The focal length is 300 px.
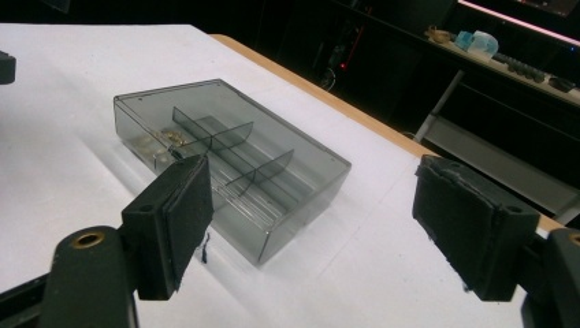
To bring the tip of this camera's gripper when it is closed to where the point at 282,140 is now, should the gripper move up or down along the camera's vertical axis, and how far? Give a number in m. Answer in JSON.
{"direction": "up", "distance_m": 0.034}

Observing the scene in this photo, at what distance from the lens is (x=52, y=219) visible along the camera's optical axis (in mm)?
202

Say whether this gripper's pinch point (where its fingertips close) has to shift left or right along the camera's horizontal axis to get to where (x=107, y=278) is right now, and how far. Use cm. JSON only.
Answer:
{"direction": "left", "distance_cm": 4.1}

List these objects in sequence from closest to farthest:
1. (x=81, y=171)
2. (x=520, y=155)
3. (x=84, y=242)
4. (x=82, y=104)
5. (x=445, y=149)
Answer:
(x=84, y=242) < (x=81, y=171) < (x=82, y=104) < (x=520, y=155) < (x=445, y=149)

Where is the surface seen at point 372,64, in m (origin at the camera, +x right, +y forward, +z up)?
(0.514, 1.810, 0.613)

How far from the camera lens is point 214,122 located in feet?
1.151

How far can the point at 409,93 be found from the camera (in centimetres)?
160.1

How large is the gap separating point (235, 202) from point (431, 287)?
0.182 m

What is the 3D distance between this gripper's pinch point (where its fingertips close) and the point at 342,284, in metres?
0.145

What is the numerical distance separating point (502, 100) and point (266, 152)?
4.862 ft

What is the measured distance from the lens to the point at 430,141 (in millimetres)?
1637

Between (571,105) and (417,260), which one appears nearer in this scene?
(417,260)

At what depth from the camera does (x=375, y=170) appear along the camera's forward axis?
0.375 meters

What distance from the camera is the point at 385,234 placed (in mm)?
286

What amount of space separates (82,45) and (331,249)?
43.2 cm

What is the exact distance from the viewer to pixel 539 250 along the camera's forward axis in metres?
0.066

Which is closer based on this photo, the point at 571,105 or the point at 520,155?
the point at 571,105

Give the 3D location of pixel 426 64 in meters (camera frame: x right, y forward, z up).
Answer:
(0.698, 1.501, 0.509)

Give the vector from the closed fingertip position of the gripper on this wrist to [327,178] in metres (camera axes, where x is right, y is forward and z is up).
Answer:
(0.029, 0.179, -0.005)

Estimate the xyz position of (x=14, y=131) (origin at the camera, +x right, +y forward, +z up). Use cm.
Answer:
(-23.6, 25.4, 2.9)

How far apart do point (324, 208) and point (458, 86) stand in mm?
1478

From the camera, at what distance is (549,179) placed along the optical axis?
1.360 meters

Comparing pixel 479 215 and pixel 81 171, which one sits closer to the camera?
pixel 479 215

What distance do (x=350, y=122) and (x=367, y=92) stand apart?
4.916ft

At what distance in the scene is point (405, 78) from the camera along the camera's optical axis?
1.578 m

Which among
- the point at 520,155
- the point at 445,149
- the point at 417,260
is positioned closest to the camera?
the point at 417,260

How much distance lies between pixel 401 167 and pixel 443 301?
7.56 inches
